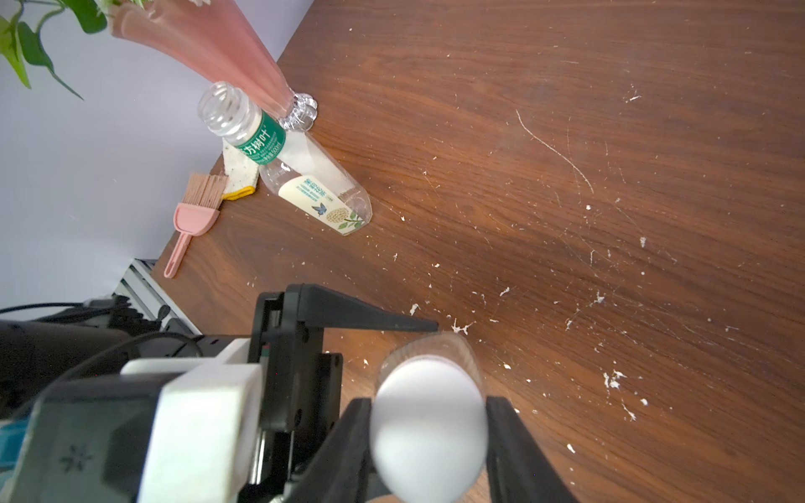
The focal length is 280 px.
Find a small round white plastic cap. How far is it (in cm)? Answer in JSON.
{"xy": [429, 437], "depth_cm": 8.3}
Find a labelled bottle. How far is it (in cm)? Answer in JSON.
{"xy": [303, 175], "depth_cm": 28.8}
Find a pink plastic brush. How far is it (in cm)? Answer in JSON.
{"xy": [194, 217], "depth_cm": 51.4}
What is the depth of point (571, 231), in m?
0.30
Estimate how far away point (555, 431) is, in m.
0.26
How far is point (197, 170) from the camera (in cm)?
56.9
